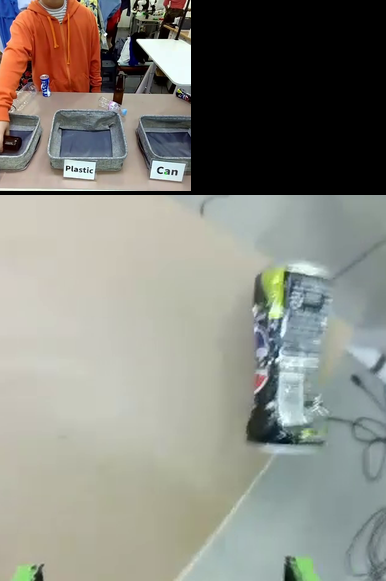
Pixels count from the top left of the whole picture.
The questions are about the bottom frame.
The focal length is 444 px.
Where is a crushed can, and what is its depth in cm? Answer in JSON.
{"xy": [290, 360], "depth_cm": 25.0}
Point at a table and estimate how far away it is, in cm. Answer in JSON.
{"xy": [9, 325], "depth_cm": 29.1}
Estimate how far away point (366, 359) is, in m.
1.115
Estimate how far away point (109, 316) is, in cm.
29.0
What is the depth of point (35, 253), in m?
0.283
